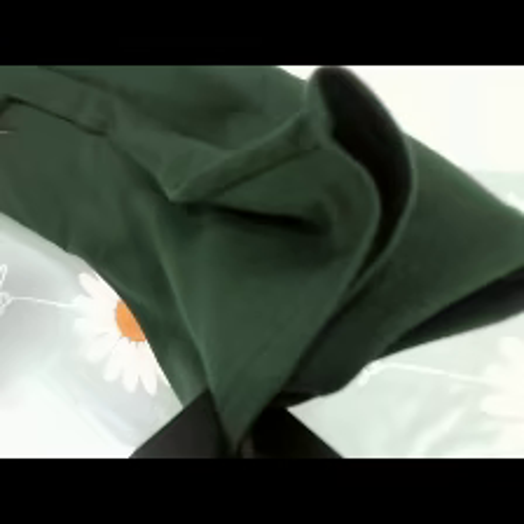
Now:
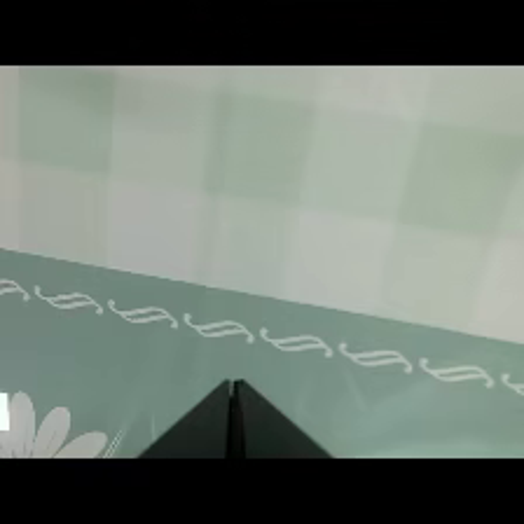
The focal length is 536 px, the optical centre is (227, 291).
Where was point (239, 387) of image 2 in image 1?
on the gripper
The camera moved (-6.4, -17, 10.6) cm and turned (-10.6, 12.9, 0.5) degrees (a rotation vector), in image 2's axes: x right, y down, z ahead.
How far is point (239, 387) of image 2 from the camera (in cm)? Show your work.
Match in image 1: it moves with the camera, so can't triangulate
Depth by eye ~ 18.8 cm
